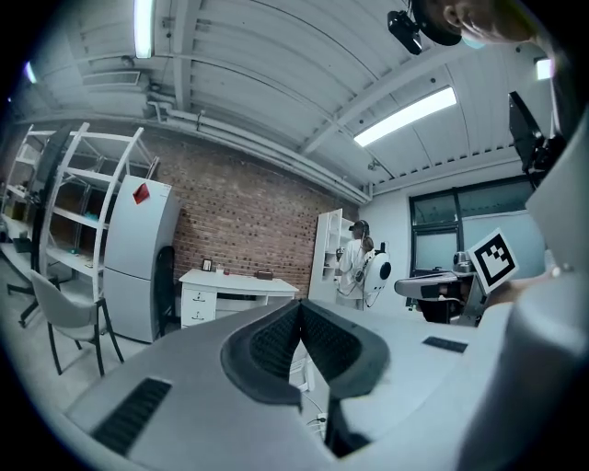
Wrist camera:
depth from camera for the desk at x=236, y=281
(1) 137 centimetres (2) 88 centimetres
(1)

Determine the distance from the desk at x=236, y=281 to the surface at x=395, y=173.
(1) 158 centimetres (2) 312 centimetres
(2)

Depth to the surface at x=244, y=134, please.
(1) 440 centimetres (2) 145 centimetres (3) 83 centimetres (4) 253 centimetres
(2)

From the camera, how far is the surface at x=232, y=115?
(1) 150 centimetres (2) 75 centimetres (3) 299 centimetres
(1)

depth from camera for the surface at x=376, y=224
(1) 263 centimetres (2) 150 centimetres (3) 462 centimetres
(1)

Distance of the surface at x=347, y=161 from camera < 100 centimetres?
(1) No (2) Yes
(1)

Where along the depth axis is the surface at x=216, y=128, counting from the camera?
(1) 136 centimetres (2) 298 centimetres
(1)

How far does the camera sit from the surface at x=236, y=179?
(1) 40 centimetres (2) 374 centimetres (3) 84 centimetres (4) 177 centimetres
(4)

